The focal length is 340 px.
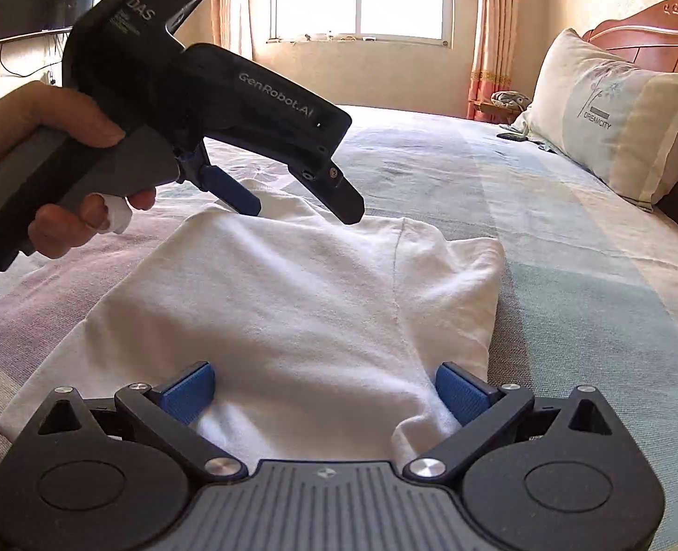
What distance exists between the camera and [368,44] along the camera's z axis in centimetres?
210.9

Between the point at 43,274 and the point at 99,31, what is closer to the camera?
the point at 99,31

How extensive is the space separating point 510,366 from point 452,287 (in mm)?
56

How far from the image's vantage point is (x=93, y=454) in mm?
48

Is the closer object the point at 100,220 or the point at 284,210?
the point at 100,220

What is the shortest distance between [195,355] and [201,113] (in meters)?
0.11

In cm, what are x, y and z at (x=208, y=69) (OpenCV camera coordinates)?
(-5.5, -8.9, 12.3)

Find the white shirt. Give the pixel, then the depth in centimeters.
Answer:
[292, 311], 16.2 centimeters

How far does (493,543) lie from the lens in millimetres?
36

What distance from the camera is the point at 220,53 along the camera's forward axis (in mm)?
122

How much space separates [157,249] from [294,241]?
0.09 m

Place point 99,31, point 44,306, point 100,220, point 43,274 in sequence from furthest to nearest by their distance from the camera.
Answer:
point 43,274 → point 44,306 → point 100,220 → point 99,31

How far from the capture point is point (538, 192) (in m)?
0.44

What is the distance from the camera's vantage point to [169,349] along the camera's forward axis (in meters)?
0.15

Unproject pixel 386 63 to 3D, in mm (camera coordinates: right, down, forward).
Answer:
(355, -1523, 2146)

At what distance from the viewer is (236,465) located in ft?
0.18

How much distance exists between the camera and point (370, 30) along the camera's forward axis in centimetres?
211.2

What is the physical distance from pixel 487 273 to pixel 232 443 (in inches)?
6.29
